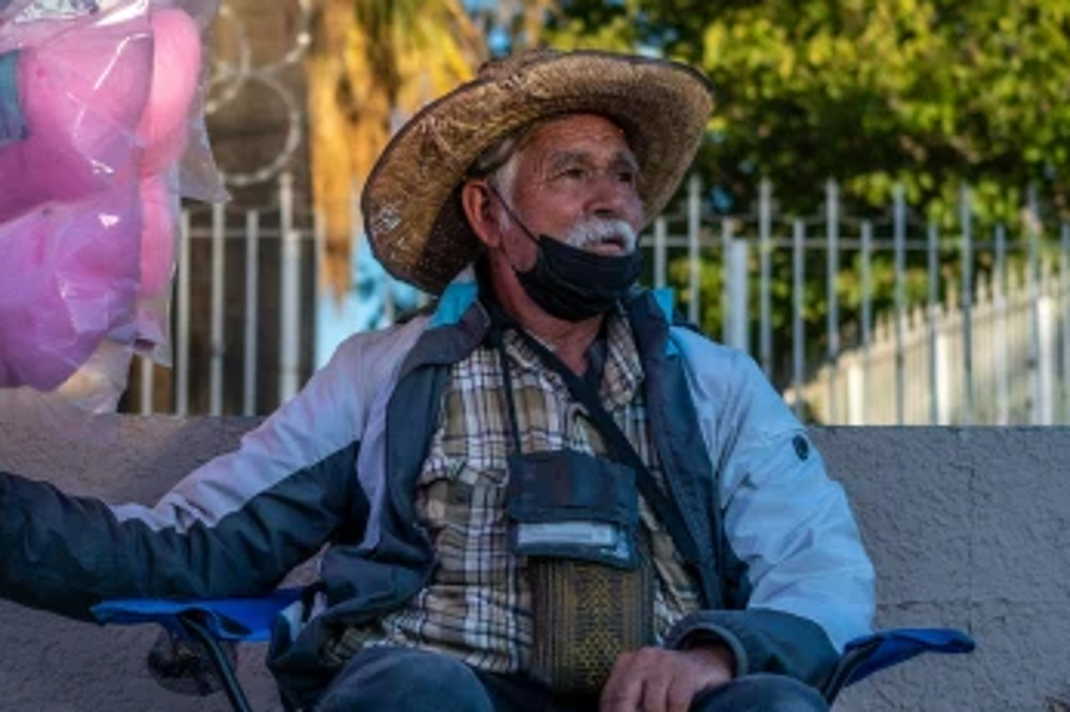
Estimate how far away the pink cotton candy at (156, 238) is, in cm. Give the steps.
Endpoints: (159, 175), (159, 301)
Actual size ~ 15.6 cm
Size in pixels = 301 - 175 = 126 px
Focal length ~ 2500 px
Depth = focal length * actual size / size in pixels = 2500 * 15.6 / 126 = 309.5 cm
